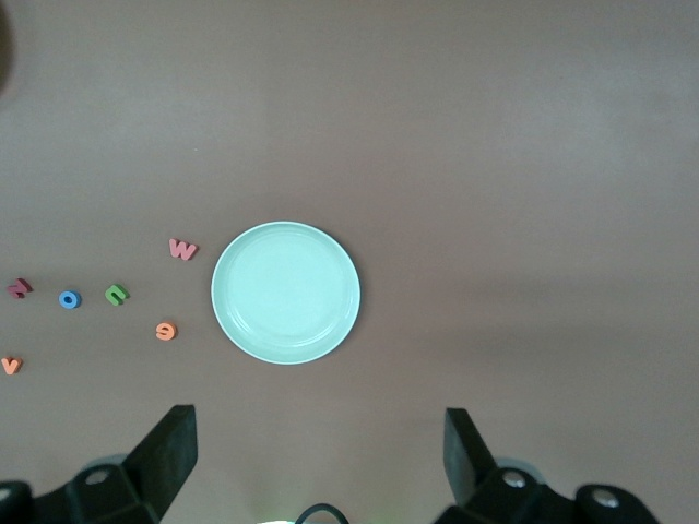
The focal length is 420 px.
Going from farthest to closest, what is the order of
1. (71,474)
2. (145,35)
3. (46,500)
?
(71,474)
(145,35)
(46,500)

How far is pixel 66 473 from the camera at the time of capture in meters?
0.652

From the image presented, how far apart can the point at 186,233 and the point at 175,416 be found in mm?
479

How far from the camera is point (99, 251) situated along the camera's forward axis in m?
0.582

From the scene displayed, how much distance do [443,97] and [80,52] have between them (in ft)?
1.529

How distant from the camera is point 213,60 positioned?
53.2 cm

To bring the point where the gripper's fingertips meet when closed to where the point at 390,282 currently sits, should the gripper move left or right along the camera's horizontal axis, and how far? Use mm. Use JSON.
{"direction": "right", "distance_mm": 64}

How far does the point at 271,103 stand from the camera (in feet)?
1.777

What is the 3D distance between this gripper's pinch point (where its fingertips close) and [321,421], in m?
0.501

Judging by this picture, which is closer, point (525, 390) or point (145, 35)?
point (145, 35)

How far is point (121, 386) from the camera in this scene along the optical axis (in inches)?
24.52

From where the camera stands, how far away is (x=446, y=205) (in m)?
0.567

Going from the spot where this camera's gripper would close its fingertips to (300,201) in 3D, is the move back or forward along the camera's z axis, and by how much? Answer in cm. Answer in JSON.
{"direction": "forward", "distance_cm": 40.2}

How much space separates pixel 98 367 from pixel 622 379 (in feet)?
2.521

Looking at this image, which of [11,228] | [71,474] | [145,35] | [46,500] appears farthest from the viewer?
[71,474]

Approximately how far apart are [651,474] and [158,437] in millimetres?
781

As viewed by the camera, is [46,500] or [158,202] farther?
[158,202]

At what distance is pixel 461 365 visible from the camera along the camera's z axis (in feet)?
2.005

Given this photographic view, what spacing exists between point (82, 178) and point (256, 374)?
1.179 feet

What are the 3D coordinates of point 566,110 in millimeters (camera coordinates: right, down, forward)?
(277, -198, 542)

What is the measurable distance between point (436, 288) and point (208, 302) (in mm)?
321

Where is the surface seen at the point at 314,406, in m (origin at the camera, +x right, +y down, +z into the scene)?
(-0.057, 0.212, 0.626)

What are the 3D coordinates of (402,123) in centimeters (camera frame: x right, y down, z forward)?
(6.5, -18.1, 54.6)

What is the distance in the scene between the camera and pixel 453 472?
0.135 metres

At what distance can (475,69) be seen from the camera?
53.2 centimetres

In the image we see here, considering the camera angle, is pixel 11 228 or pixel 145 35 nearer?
pixel 145 35

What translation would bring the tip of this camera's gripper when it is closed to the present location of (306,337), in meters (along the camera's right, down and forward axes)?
(-0.054, 0.045, 0.435)
